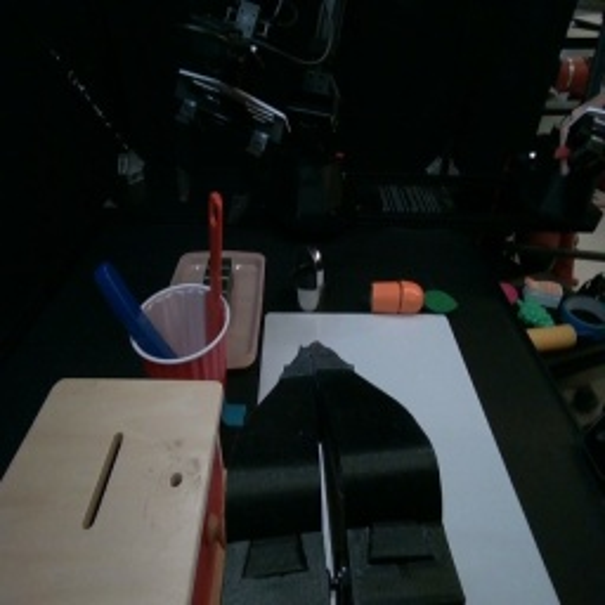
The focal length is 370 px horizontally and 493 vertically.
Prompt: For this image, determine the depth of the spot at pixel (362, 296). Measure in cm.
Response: 53.8 cm

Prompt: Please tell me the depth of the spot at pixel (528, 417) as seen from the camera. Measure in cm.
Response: 40.7 cm

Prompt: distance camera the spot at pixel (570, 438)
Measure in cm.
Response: 39.0 cm

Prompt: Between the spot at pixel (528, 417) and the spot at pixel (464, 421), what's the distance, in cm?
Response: 7.5 cm

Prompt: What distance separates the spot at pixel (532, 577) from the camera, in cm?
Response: 30.4 cm

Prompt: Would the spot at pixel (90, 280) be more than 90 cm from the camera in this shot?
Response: no

